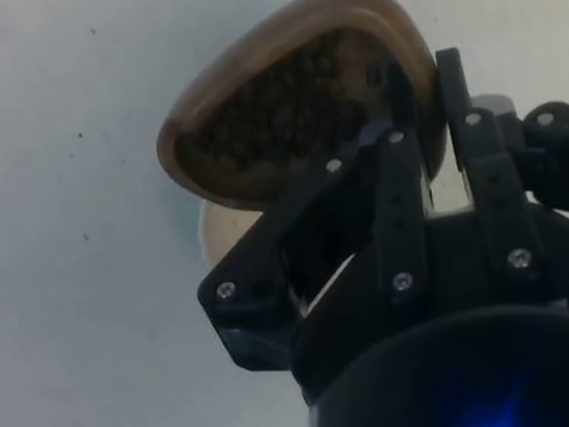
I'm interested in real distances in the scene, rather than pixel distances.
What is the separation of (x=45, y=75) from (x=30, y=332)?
187 mm

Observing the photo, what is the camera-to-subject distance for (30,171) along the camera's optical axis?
1.467ft

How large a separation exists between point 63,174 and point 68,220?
3.2 cm

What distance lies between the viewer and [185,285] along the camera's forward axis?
0.497 metres

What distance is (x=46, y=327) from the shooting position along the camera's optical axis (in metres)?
0.519

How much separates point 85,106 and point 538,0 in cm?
23.7

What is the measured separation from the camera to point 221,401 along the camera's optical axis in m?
0.563

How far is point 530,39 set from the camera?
397 millimetres

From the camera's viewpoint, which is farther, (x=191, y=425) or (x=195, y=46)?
(x=191, y=425)

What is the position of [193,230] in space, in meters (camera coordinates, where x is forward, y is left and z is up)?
(0.472, 0.053, -0.010)

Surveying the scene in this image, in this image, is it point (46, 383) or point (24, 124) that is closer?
point (24, 124)

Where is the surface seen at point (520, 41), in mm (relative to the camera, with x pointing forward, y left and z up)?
(398, -120, 88)

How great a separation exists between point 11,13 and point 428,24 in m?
0.203

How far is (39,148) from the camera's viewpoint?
1.438ft

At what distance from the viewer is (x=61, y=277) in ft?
1.618

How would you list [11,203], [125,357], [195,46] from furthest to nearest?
[125,357] > [11,203] > [195,46]

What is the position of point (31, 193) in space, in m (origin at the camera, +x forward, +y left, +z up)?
(0.456, 0.141, 0.011)

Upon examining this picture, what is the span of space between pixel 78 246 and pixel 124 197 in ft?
0.153

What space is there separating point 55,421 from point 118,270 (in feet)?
0.496

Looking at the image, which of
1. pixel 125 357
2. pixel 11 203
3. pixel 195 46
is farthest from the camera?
pixel 125 357

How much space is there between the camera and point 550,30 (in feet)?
1.292

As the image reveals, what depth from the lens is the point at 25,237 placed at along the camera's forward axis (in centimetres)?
47.5

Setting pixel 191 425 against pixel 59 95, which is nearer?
pixel 59 95
